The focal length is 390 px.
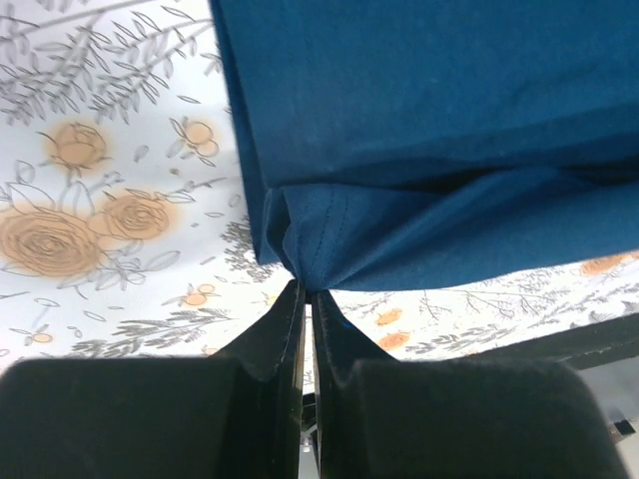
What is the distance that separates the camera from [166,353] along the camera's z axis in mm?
258

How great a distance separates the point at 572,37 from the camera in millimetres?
153

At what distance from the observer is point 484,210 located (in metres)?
0.19

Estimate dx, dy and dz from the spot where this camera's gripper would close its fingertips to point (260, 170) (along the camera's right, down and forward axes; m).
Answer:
(-0.021, -0.050, 0.022)

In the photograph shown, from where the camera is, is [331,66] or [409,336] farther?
[409,336]

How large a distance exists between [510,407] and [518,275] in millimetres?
288

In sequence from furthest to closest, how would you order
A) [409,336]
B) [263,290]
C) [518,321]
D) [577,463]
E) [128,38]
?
1. [518,321]
2. [409,336]
3. [263,290]
4. [128,38]
5. [577,463]

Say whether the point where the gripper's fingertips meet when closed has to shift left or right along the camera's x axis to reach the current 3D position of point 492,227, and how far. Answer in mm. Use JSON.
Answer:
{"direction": "right", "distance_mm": 88}

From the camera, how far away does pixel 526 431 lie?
0.098ft

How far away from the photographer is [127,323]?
22.8cm

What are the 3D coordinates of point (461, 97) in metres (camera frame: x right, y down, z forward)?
(0.062, -0.061, 0.161)

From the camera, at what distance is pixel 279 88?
146 mm

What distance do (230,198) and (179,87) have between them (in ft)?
0.18

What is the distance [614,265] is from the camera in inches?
12.13

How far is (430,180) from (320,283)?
84 millimetres

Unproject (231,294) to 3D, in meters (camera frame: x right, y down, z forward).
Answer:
(-0.047, 0.030, 0.230)

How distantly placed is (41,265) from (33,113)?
81mm

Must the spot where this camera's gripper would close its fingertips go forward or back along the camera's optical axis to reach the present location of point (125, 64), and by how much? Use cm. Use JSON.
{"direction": "back", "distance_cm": 1.8}

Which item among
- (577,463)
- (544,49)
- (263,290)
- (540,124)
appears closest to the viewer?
(577,463)

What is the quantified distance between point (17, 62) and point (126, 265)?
10.0 centimetres

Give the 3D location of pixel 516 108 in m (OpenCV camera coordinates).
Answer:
(0.090, -0.059, 0.171)

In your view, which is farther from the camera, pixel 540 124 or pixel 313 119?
pixel 540 124

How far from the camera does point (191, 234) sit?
7.51 inches

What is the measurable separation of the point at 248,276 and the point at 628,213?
20.2cm

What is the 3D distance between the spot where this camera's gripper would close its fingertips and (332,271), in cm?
1.2

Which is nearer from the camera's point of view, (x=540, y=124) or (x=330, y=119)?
(x=330, y=119)

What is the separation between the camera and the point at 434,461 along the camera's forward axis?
2.9 centimetres
